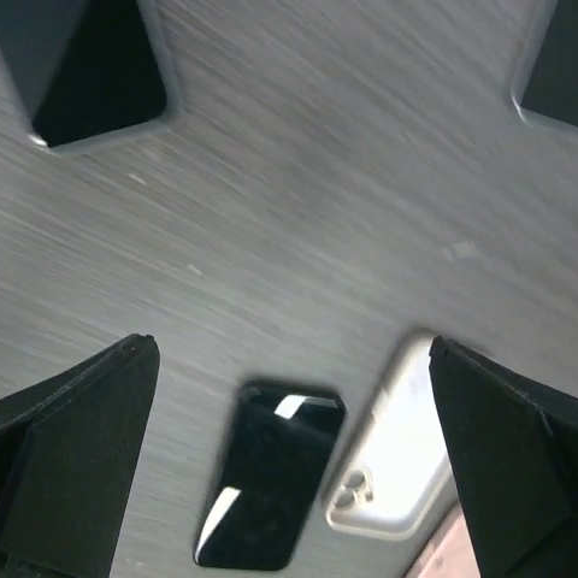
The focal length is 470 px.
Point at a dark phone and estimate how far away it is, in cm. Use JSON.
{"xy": [78, 57], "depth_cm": 21.5}
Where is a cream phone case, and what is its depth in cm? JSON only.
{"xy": [396, 470], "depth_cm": 33.5}
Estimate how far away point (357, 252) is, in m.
0.279
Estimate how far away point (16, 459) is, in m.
0.074
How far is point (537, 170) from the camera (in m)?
0.285
